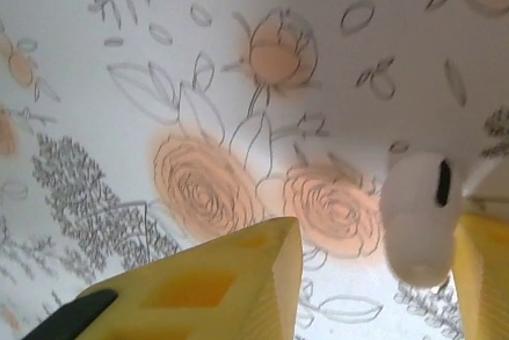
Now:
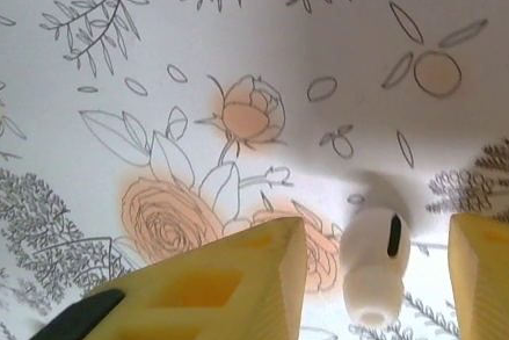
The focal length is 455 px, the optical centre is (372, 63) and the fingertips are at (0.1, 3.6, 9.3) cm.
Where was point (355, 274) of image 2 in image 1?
[399, 234]
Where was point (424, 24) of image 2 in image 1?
out of view
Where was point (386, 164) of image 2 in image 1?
[433, 102]
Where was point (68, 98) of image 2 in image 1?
[96, 53]
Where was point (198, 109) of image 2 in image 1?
[225, 54]
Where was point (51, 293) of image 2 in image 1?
[94, 261]
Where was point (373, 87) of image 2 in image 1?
[417, 10]
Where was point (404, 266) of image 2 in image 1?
[455, 219]
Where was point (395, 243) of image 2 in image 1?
[444, 195]
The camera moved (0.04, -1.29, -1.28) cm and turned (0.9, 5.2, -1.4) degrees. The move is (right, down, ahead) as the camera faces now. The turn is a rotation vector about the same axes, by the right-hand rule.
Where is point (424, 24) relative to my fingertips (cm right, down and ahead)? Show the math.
Match in image 1: out of view, so can't triangulate
Estimated depth ≈ 8.5 cm
Right of the camera = (x − centre x) × depth ÷ focal length = (424 − 372) × 8.5 ÷ 455 = 1.0 cm
Down from the camera = (y − centre y) × depth ÷ focal length = (24 − 63) × 8.5 ÷ 455 = -0.7 cm
Offset = (right, down, depth) − fingertips = (1.0, -0.7, 8.5) − (0.1, 3.6, 9.3) = (0.9, -4.3, -0.8) cm
Between the fingers? no
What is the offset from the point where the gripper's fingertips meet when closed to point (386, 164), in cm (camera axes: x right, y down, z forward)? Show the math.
Match in image 1: (433, 102)
Lens distortion: small
Corrected for the turn = (433, 102) rotated by (-0.9, -5.2, 1.4) degrees = (390, 110)
Parallax in y = 110 − 164 = -54 px
Pixels from centre = 110 − 63 = 47 px
Depth = (focal length × move down − pixels from centre × move ahead) ÷ parallax = (455 × (-1.29) − 47 × (-1.28)) ÷ (-54) = (-586.95 − (-60.16)) ÷ (-54) = -526.79 ÷ (-54) = 9.8 cm
Right of the camera = (x − centre x) × depth ÷ focal length = (386 − 372) × 9.8 ÷ 455 = 0.3 cm
Down from the camera = (y − centre y) × depth ÷ focal length = (164 − 63) × 9.8 ÷ 455 = 2.2 cm
Offset = (right, down, depth) − fingertips = (0.3, 2.2, 9.8) − (0.1, 3.6, 9.3) = (0.2, -1.4, 0.5) cm
Between the fingers? maybe
